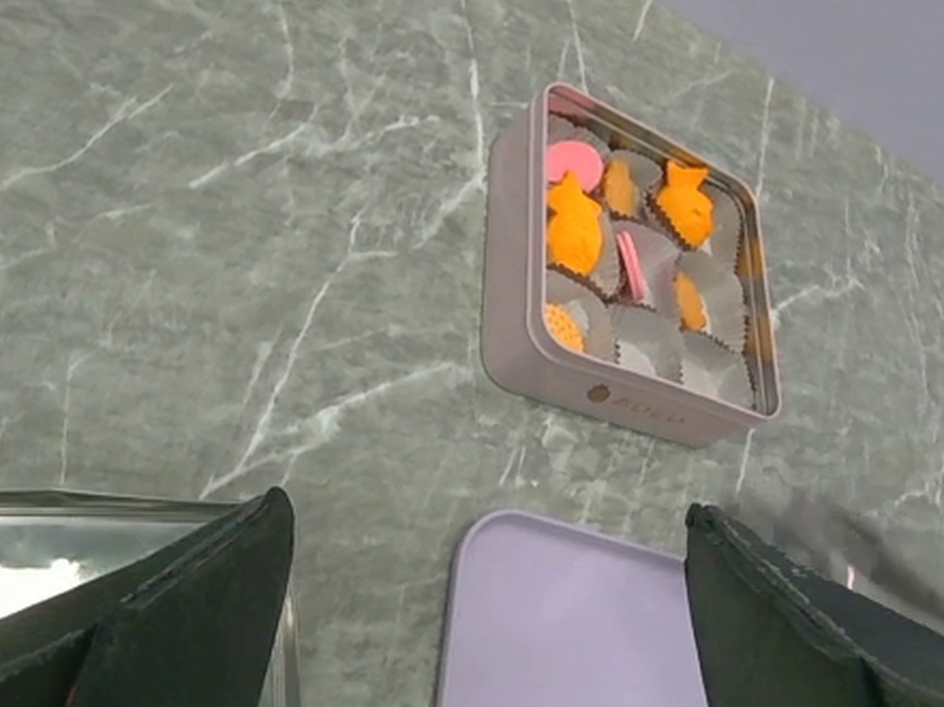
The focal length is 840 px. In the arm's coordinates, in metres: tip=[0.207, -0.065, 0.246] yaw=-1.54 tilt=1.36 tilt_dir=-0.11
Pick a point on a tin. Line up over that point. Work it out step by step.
Tin: at (630, 382)
Where the gripper would land: (162, 669)
Error right in the image ≈ 0.204 m
Error up in the image ≈ 0.167 m
Image right, in the arm's axes = (cos(yaw), sin(yaw)) = (cos(-1.54), sin(-1.54)) = (0.031, -1.000)
Image up, in the arm's axes = (-sin(yaw), cos(yaw)) = (1.000, 0.031)
Move = error right × image right + error up × image up = 0.204 × (0.031, -1.000) + 0.167 × (1.000, 0.031) = (0.173, -0.199) m
Target = tip + move = (0.207, -0.065) + (0.173, -0.199) = (0.380, -0.264) m
Length of the move = √(0.173² + (-0.199)²) = 0.264 m
Lined up to begin with (within 0.02 m)? 0.264 ≥ 0.02, so no
